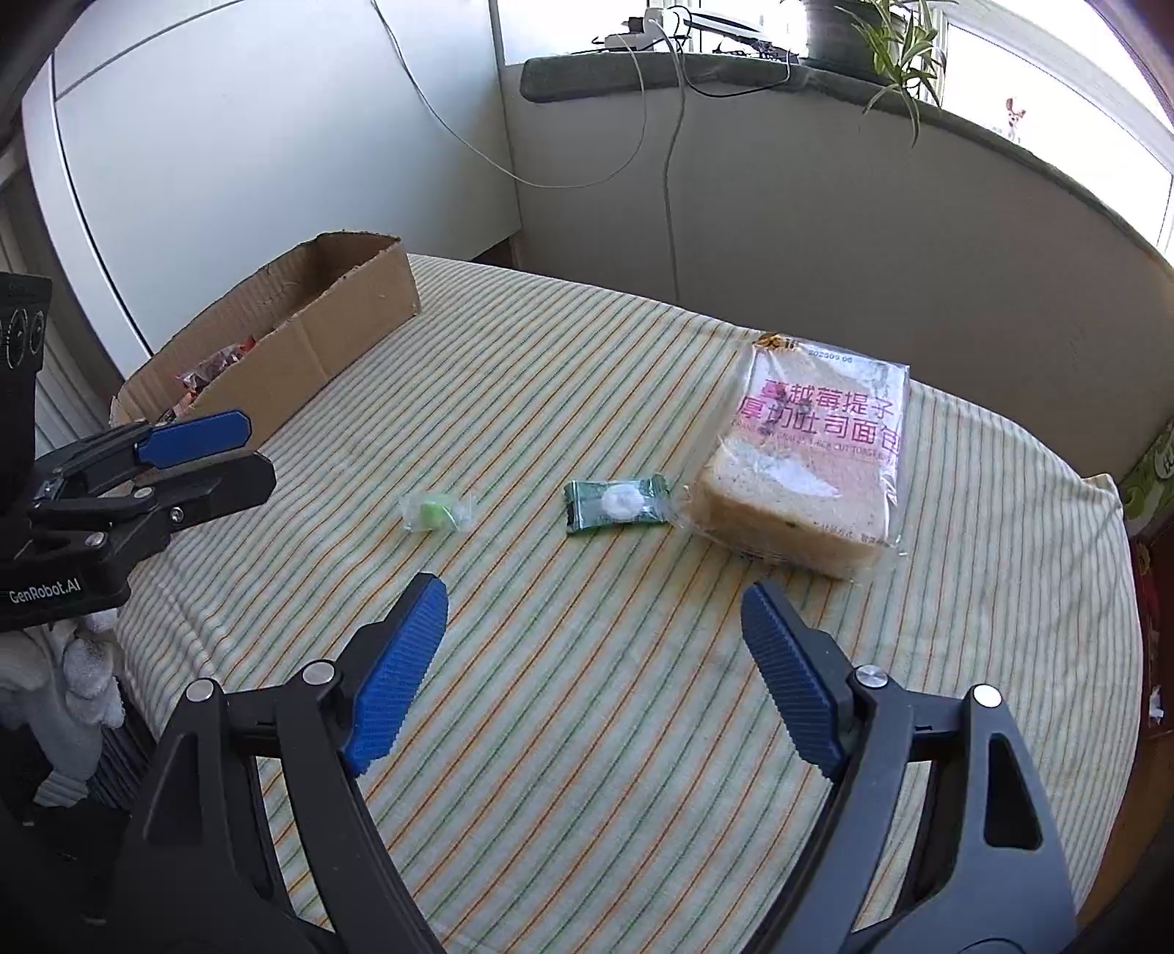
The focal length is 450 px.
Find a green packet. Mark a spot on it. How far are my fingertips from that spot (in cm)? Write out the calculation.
Where the fingertips would meet: at (593, 588), depth ≈ 12.9 cm
Green packet: at (596, 505), depth ≈ 19.6 cm
Forward = object depth − fingertip depth = 19.6 − 12.9 = 6.7 cm
Right of the fingertips ≈ 0.2 cm
Down from the fingertips ≈ -1.9 cm
Distance = √(forward² + right² + down²) = √(6.7² + 0.2² + (-1.9)²) = 7.0 cm
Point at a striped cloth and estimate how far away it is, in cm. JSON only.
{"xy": [593, 776], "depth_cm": 12.9}
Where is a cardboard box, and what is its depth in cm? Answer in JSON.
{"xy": [315, 310], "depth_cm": 24.2}
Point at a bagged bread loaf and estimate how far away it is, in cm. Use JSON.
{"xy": [797, 481], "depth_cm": 16.1}
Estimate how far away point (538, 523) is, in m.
0.201
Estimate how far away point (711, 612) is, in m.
0.166
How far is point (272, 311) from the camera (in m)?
0.341
